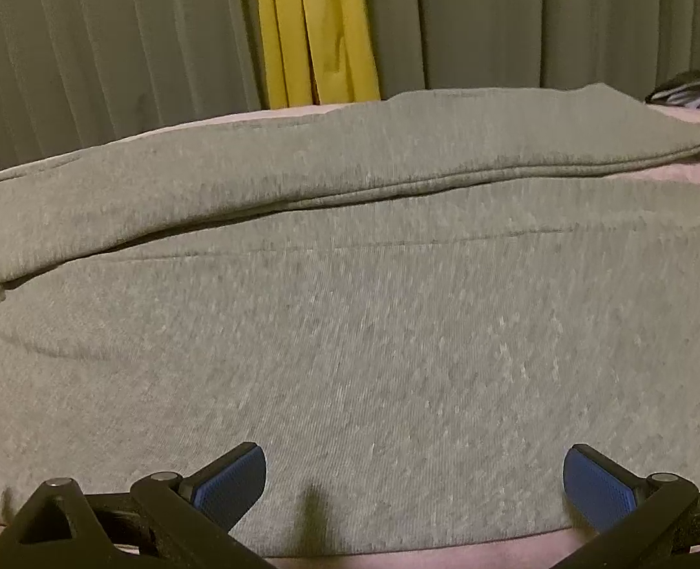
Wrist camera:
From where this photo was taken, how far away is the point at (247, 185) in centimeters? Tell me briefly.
In camera coordinates, the point at (247, 185) has a depth of 34.8 cm.
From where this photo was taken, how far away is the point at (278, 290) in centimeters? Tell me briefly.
In camera coordinates, the point at (278, 290) has a depth of 30.1 cm.
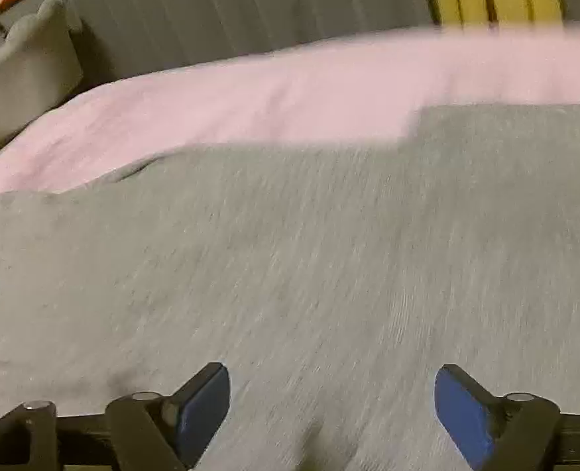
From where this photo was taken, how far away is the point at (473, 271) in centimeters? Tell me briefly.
In camera coordinates, the point at (473, 271) has a depth of 24.2 cm.
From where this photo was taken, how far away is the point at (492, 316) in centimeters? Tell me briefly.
In camera coordinates, the point at (492, 316) has a depth of 22.1 cm.
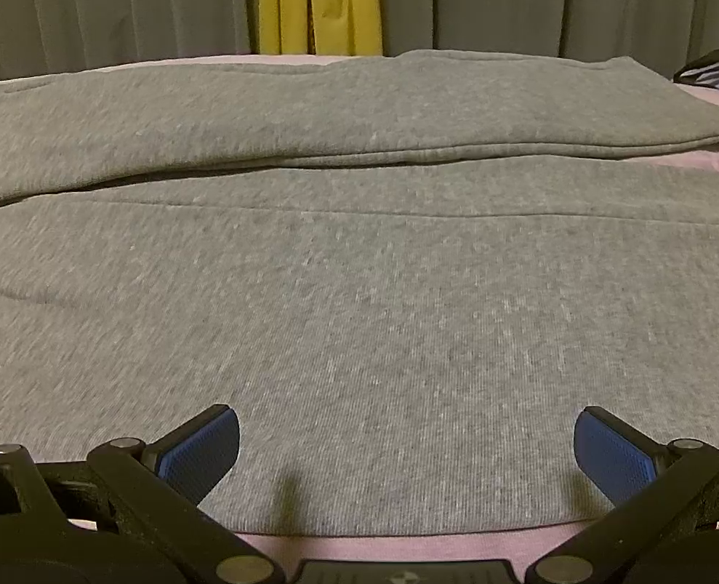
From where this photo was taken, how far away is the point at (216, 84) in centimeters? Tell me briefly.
In camera coordinates, the point at (216, 84) has a depth of 46.2 cm.
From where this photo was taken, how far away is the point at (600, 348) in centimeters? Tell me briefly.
In camera coordinates, the point at (600, 348) has a depth of 25.1 cm.
